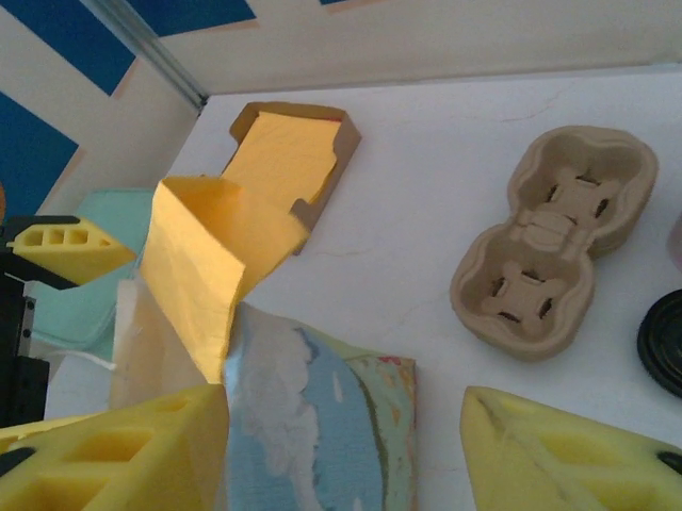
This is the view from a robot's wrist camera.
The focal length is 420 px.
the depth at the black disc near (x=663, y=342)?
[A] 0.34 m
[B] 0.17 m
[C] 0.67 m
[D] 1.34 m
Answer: A
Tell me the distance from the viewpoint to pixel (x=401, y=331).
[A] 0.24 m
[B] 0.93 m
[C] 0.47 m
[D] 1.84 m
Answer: C
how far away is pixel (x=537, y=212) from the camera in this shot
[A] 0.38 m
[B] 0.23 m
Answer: A
